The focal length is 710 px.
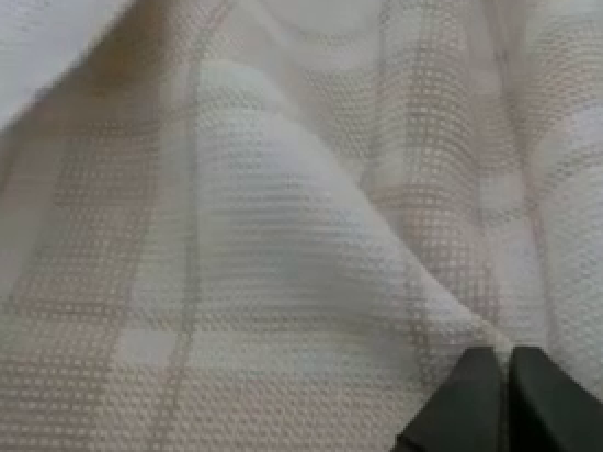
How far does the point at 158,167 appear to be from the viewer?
0.142 meters

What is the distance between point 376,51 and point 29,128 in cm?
6.9

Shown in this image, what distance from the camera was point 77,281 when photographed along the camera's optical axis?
0.134 m

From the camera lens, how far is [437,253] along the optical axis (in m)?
0.122

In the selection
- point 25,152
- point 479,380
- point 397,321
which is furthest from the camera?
point 25,152

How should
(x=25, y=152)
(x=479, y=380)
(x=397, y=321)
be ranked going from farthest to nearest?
(x=25, y=152) > (x=397, y=321) > (x=479, y=380)

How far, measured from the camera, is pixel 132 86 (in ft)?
0.500

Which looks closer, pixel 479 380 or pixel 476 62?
pixel 479 380

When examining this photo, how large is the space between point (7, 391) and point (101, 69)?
6.5cm

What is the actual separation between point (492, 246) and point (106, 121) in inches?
3.13

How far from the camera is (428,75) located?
13.6cm

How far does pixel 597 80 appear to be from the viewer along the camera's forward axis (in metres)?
0.134

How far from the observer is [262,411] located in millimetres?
115

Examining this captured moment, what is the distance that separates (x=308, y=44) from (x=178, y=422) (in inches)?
3.13

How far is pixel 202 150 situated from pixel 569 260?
69 mm

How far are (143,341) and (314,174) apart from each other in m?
0.040

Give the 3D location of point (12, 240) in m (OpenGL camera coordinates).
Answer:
(-0.051, -0.003, -0.141)

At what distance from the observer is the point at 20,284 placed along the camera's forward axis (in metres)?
0.136

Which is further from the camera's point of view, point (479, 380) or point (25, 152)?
point (25, 152)

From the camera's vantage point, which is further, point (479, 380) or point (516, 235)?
point (516, 235)

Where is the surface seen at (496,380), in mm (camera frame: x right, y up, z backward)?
(25, -20, -90)

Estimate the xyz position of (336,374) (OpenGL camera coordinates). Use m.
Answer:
(0.006, -0.024, -0.116)

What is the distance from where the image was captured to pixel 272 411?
115mm
